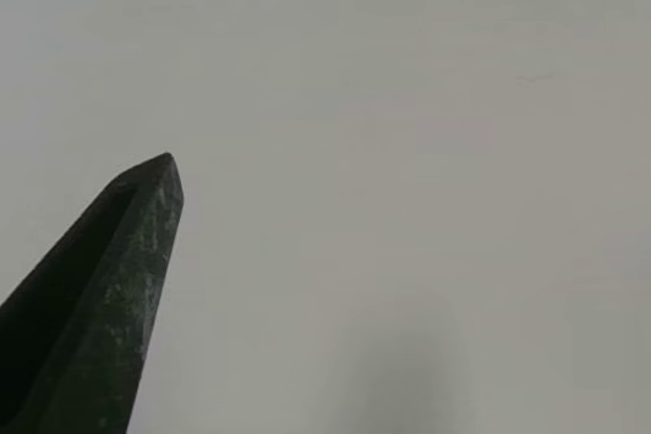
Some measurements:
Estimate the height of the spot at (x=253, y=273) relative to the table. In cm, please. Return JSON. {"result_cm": 0.0}
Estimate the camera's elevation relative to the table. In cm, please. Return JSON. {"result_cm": 23.5}
